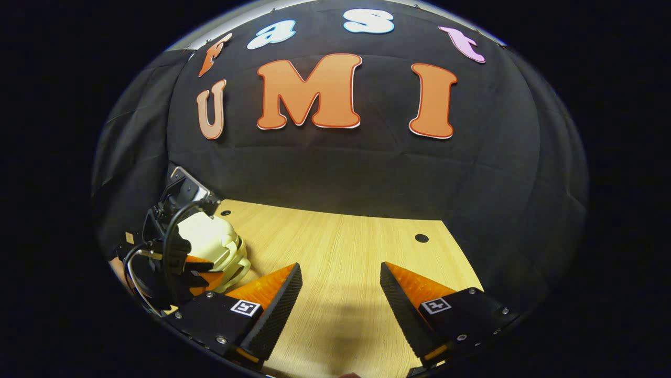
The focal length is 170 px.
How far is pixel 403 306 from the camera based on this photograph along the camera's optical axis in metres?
0.08

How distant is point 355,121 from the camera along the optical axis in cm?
45.8

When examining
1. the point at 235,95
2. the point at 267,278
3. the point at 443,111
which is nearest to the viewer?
the point at 267,278

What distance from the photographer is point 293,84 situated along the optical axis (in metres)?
0.41

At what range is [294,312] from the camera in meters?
0.27

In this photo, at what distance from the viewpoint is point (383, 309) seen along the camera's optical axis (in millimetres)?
275

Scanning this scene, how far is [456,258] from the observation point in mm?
396

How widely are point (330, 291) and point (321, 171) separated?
1.399 ft

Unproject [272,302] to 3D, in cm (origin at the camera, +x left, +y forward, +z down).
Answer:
(4.2, 8.0, 7.8)

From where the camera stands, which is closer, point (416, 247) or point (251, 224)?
point (416, 247)

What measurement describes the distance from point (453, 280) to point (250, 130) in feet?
2.82

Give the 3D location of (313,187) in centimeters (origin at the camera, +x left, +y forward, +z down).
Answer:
(9.1, 62.1, -2.9)

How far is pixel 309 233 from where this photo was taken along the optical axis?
55.1cm

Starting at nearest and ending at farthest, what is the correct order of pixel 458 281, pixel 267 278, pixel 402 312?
pixel 402 312 < pixel 267 278 < pixel 458 281

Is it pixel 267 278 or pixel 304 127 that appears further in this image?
pixel 304 127

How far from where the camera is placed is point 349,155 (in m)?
0.53

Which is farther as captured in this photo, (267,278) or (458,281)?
(458,281)

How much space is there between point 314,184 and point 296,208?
16.4cm

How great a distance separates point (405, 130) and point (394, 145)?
6.4 centimetres

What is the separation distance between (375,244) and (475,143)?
53.3 centimetres

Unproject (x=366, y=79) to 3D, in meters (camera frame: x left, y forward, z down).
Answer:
(-0.085, 0.382, -0.387)

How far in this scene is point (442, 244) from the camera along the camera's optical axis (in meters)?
0.47

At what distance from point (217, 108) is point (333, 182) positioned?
2.025 ft
